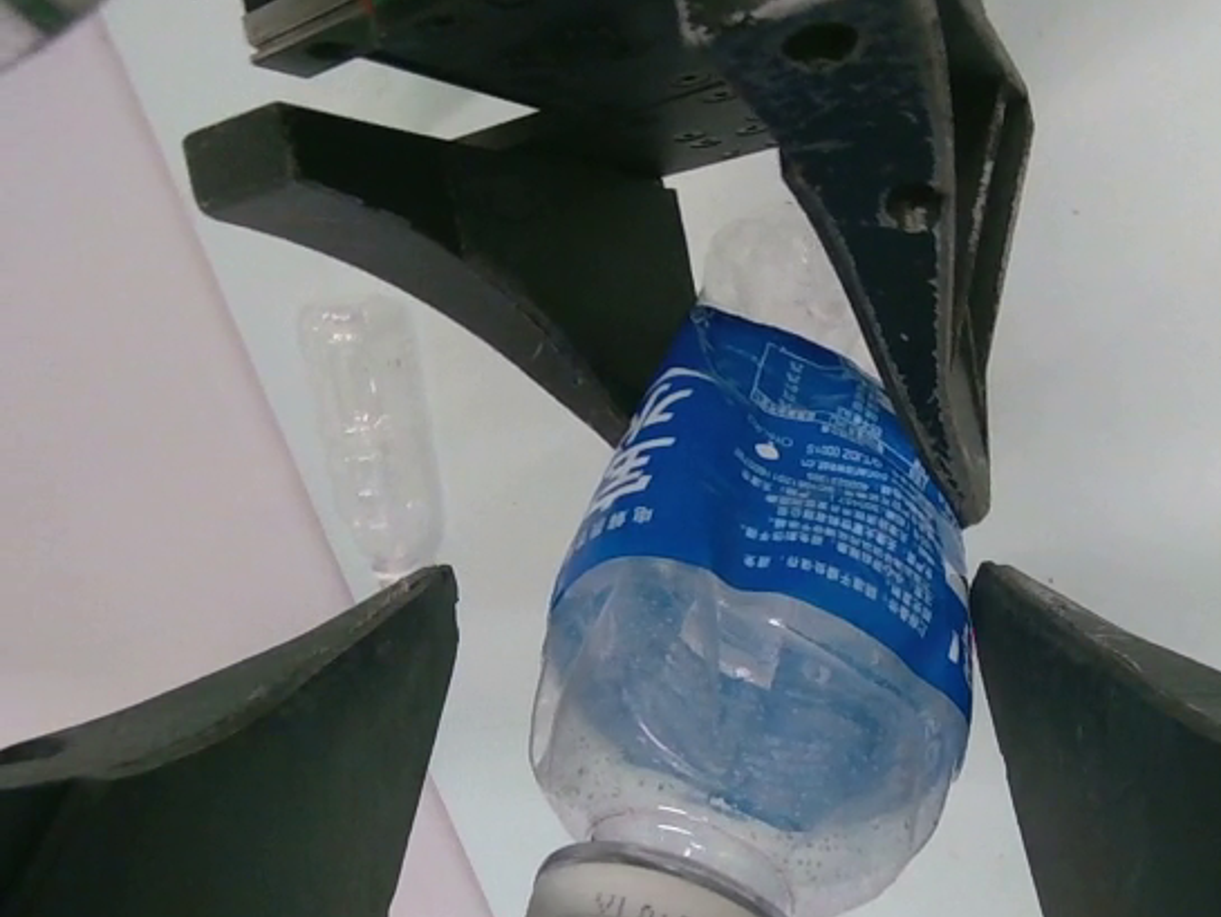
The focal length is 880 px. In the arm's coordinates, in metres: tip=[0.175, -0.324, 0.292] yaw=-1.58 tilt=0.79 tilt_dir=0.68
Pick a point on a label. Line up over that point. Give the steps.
Label: at (765, 467)
Spot straight below the gripper: (713, 576)
Error right in the picture ≈ 0.014 m
Error up in the picture ≈ 0.023 m
Picture right, in the arm's axes = (cos(yaw), sin(yaw)) = (cos(-1.58), sin(-1.58)) = (-0.009, -1.000)
Picture up, in the arm's axes = (-sin(yaw), cos(yaw)) = (1.000, -0.009)
Move = error right * picture right + error up * picture up = 0.014 * (-0.009, -1.000) + 0.023 * (1.000, -0.009) = (0.023, -0.014) m
New position = tip + move = (0.175, -0.324) + (0.023, -0.014) = (0.198, -0.338) m
Length of the move = sqrt(0.023^2 + (-0.014)^2) = 0.027 m
Lined up before moving (within 0.02 m)? 0.027 >= 0.02, so no
